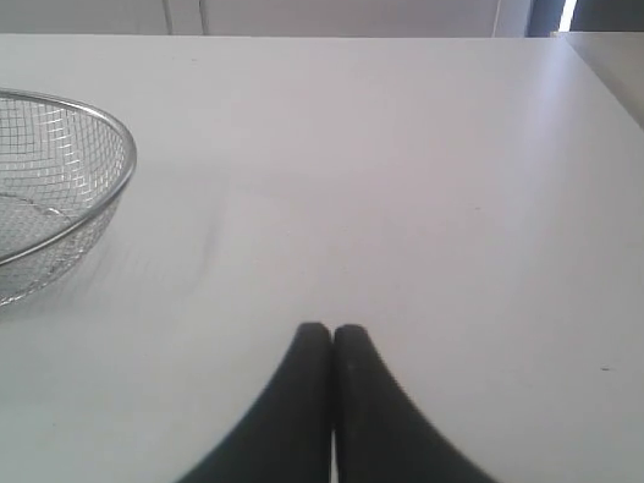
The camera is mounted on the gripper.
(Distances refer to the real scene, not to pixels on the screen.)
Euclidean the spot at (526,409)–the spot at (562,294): 90 mm.
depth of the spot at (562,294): 356 mm.
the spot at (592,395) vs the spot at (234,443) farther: The spot at (592,395).
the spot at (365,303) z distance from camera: 349 mm.
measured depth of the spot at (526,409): 294 mm.
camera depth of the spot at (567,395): 301 mm.
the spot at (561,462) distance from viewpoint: 273 mm.
